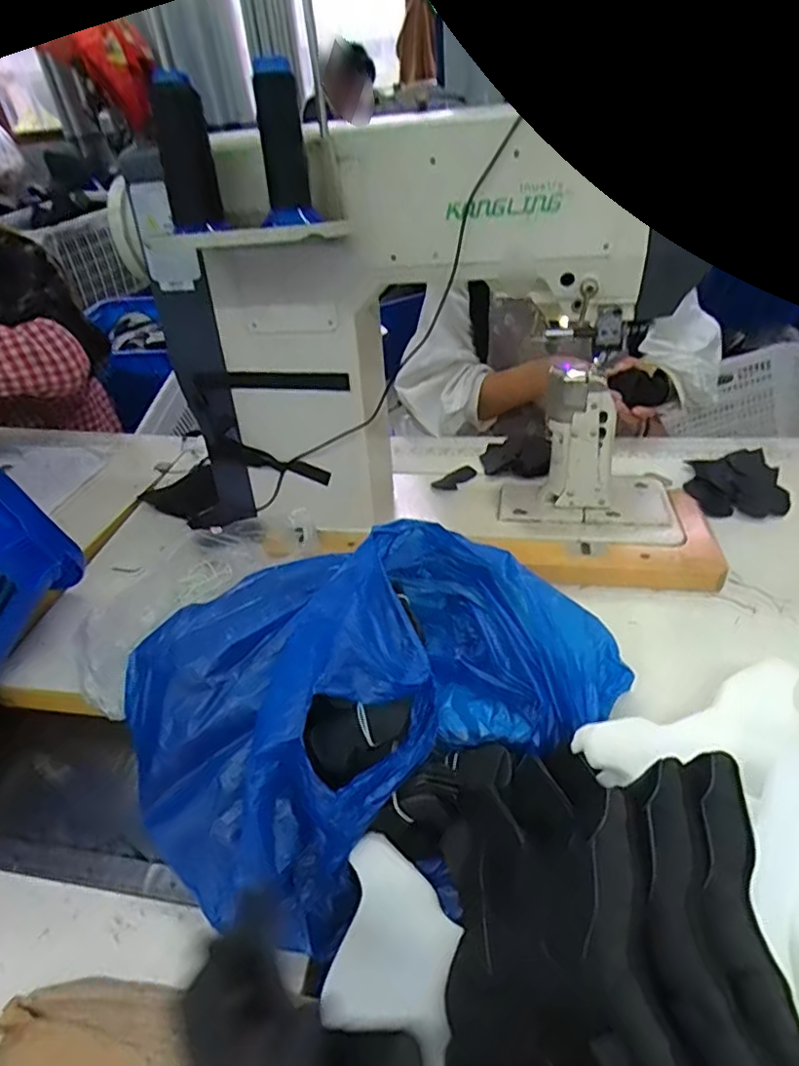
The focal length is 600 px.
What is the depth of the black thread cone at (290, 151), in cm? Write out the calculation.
Opposite edges: (278, 56), (292, 224)
Physical span ≈ 14.5 cm
Apparent span = √((292 − 278)² + (224 − 56)²) = 169 px
Distance from the camera = focal length × physical span ÷ apparent span = 600 × 14.5 ÷ 169 = 51.5 cm
